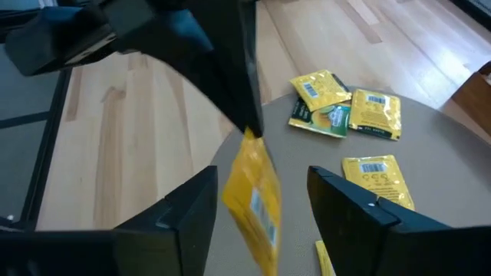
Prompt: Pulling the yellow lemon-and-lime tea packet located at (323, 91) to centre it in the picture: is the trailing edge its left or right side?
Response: right

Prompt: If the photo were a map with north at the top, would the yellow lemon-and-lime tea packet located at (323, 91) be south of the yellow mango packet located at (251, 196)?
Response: no

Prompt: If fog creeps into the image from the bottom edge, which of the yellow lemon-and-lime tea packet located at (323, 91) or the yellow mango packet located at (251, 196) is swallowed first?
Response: the yellow mango packet

